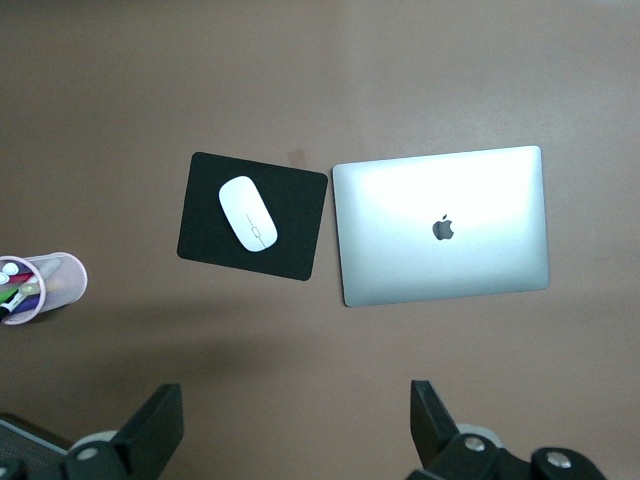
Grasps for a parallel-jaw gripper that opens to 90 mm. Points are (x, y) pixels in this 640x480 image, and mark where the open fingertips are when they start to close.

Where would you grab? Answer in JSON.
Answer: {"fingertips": [[227, 226], [272, 202]]}

